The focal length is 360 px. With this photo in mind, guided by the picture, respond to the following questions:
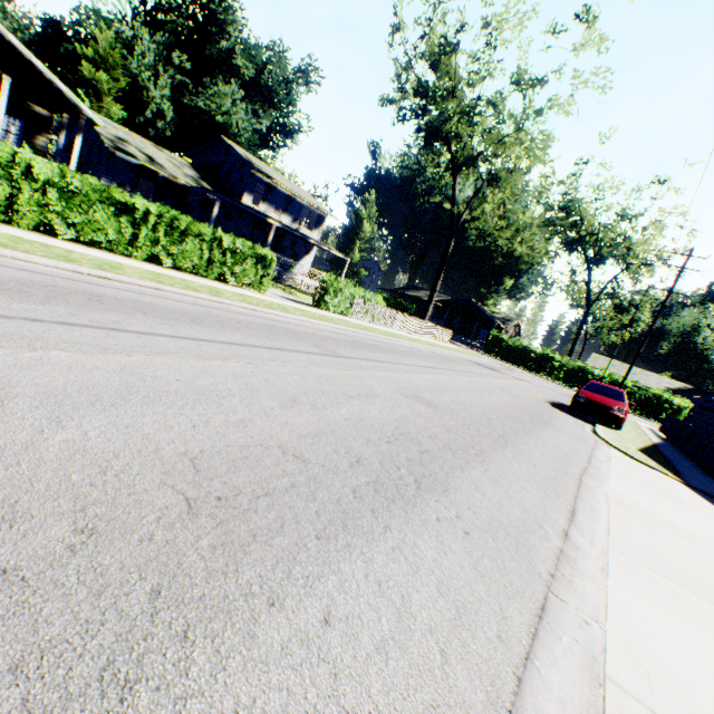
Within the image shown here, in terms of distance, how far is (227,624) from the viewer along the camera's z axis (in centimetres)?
155

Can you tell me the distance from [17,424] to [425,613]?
8.98 ft

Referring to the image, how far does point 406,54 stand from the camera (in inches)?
874

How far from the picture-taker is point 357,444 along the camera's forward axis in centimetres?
387

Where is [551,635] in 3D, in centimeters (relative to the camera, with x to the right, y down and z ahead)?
(118, 169, 217)

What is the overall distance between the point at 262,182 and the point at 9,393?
3368 centimetres

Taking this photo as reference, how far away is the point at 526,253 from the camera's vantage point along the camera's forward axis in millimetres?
67188

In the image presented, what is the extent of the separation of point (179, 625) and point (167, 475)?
1.03 meters

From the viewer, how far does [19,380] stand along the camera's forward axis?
272 centimetres

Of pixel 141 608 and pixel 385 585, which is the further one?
pixel 385 585

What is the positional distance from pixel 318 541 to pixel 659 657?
2.36 metres

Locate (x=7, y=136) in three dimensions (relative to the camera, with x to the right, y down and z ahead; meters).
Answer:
(-23.47, -14.78, 23.95)

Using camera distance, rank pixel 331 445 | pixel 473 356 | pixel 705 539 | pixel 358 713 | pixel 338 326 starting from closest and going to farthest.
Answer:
pixel 358 713 → pixel 331 445 → pixel 705 539 → pixel 338 326 → pixel 473 356

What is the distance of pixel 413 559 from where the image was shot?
239cm

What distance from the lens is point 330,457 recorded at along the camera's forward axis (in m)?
3.35

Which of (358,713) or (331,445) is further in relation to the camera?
(331,445)

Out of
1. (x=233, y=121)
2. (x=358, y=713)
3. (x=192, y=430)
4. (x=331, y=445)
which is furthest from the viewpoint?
(x=233, y=121)

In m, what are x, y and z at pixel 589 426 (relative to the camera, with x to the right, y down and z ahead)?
(8.56, 2.57, 13.14)

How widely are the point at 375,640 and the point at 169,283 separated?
9049 mm

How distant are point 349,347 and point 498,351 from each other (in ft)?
128

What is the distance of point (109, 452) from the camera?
2.32m

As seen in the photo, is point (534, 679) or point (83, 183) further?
point (83, 183)

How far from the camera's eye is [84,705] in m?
1.14
